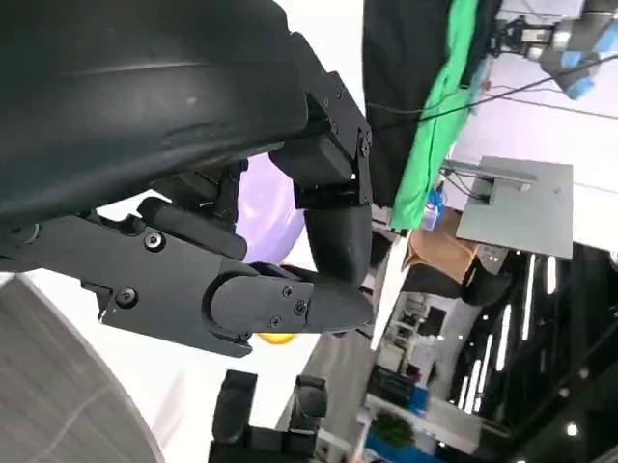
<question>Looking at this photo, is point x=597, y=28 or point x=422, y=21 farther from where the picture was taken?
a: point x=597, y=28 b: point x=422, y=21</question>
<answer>a: point x=597, y=28</answer>
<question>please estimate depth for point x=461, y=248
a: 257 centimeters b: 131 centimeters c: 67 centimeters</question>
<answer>b: 131 centimeters</answer>
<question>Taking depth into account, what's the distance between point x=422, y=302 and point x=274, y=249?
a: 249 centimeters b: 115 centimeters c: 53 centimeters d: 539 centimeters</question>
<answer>d: 539 centimeters</answer>
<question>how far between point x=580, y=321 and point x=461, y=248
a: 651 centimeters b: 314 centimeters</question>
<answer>b: 314 centimeters</answer>
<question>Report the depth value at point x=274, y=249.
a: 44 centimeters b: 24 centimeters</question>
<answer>a: 44 centimeters</answer>
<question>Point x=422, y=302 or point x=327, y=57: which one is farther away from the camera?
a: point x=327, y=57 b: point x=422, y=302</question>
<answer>b: point x=422, y=302</answer>
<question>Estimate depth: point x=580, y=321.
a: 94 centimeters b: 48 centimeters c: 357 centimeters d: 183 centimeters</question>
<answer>c: 357 centimeters</answer>
